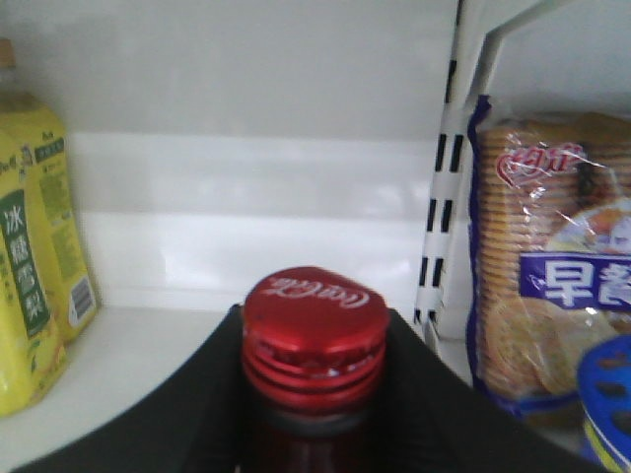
Please determine how far apart the surface at [228, 450] and the surface at [213, 445] are. -> About 0.2 cm.
what is distance of the surface at [154, 26] to the camera -> I'd say 32.2 cm.
camera-to-surface at [236, 91] minus camera-to-surface at [213, 445]? -> My estimate is 27.6 cm.
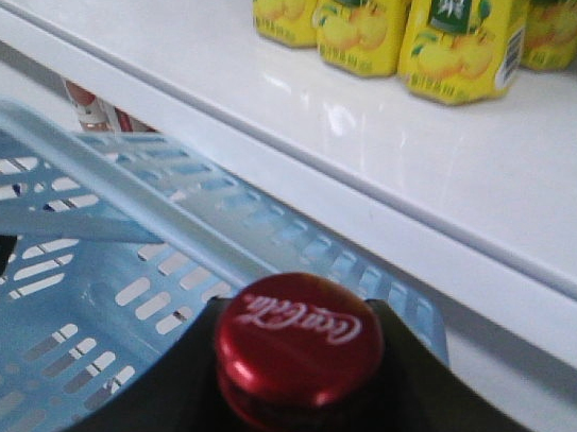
Please determine how far apart the surface at [252, 165] and the surface at [503, 415] are. -> About 24.8 cm.
what is distance of the surface at [299, 178] to the camera -> I'd say 28.7 cm.
camera-to-surface at [252, 165] minus camera-to-surface at [477, 269]? -> My estimate is 7.1 cm.
